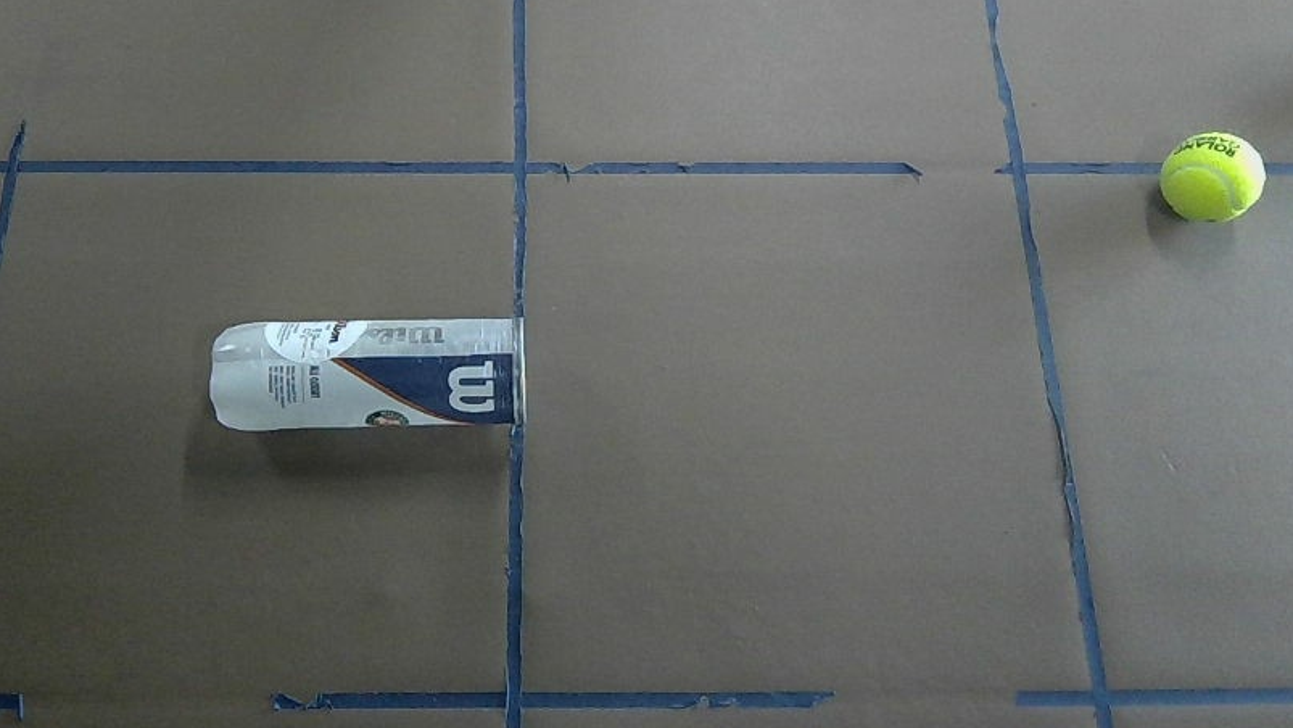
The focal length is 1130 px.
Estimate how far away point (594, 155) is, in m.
0.900
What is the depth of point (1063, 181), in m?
0.897
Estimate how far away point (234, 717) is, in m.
0.751
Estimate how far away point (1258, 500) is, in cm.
80.8
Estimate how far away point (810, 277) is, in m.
0.863
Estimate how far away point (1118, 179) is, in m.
0.895
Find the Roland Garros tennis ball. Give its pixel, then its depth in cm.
(1206, 176), 83.7 cm
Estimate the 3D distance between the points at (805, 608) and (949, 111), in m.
0.421
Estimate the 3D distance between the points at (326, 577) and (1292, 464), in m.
0.700
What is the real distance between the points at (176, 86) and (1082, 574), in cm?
78.6
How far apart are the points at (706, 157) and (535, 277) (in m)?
0.171
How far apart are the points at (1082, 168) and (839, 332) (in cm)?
24.9
